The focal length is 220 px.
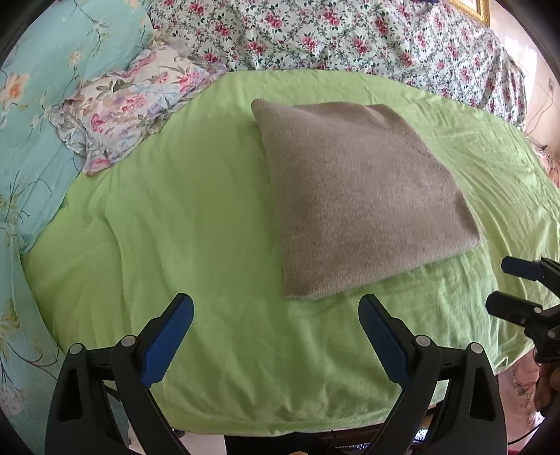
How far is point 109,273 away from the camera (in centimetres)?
19.2

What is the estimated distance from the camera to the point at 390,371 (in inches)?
2.67

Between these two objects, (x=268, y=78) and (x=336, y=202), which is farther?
(x=268, y=78)

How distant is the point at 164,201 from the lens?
25.6cm

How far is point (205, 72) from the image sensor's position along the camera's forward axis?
450 millimetres

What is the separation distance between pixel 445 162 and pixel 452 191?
169 millimetres

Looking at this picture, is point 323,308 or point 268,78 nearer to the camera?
point 323,308

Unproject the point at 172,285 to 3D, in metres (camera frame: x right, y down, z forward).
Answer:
(-0.100, 0.049, 0.186)

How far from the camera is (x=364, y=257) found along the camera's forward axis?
0.510 feet

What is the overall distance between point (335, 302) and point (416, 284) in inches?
3.40

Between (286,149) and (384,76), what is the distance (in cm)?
54.7

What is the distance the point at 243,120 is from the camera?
354 millimetres

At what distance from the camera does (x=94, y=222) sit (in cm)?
23.3

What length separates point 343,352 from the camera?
0.489 feet

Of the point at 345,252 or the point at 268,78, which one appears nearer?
the point at 345,252

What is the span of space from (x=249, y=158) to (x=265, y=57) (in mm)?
413

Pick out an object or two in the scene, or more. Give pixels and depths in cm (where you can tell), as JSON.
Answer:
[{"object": "teal quilt", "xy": [46, 105]}, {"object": "floral pillow", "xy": [130, 105], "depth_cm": 31.5}, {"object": "green sheet", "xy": [195, 224], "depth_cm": 23.1}, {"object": "flowered cover", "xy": [350, 35]}, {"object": "grey sweater", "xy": [356, 200], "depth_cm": 17.2}]

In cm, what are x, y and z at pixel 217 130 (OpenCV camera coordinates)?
(-10.5, -18.7, 34.5)
